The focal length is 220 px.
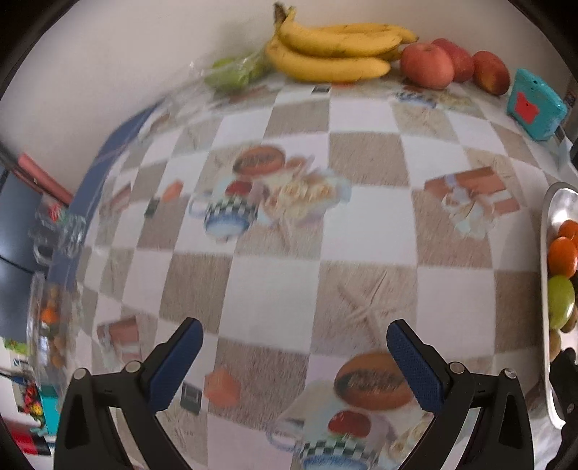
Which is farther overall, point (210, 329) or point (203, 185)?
point (203, 185)

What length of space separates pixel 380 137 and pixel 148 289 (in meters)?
0.26

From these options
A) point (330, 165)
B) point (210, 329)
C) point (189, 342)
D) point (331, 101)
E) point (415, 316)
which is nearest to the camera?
point (189, 342)

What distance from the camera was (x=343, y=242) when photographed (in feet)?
0.49

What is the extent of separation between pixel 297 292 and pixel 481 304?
131 mm

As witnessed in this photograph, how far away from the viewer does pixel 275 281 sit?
0.493 ft

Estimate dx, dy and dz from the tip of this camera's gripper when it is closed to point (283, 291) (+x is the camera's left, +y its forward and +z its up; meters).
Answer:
(0.006, 0.016, 0.010)

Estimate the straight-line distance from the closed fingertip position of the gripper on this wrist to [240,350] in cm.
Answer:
4.8

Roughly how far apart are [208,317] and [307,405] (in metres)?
0.09

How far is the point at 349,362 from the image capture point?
121 millimetres

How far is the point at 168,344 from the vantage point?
0.08 m

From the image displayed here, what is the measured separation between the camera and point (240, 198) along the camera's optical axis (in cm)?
18.2

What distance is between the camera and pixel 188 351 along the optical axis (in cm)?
8.7

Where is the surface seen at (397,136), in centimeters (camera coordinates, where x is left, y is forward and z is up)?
(-9.5, 16.5, 10.7)

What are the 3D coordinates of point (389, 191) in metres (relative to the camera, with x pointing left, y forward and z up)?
(-0.073, 0.151, 0.047)

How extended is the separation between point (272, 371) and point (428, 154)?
21.0 centimetres

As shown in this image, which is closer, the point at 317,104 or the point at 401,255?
the point at 401,255

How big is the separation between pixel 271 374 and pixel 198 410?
7.1cm

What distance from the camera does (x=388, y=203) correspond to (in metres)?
0.15

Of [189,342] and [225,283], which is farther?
[225,283]

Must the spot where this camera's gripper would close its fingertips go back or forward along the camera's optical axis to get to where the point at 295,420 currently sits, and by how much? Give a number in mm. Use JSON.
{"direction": "back", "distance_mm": 18}

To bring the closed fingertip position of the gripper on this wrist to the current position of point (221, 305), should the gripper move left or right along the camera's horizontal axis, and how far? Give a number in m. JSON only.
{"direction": "left", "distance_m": 0.052}

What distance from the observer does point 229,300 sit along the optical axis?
0.503 feet

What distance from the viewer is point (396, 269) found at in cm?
13.3

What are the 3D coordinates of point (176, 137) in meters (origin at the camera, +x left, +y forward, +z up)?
(0.164, 0.249, 0.165)

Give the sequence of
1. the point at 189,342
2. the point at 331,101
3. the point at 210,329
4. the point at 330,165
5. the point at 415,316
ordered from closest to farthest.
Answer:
the point at 189,342 → the point at 415,316 → the point at 210,329 → the point at 330,165 → the point at 331,101

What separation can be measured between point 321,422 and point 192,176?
0.818ft
